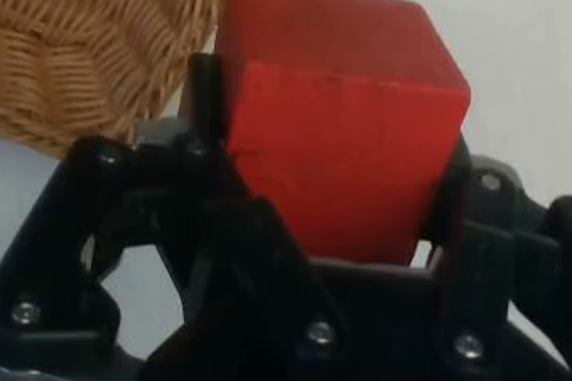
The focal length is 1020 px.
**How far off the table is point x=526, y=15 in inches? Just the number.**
0.0

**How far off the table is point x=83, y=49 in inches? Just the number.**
0.6

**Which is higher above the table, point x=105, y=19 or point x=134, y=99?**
point x=134, y=99

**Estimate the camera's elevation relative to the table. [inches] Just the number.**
19.3

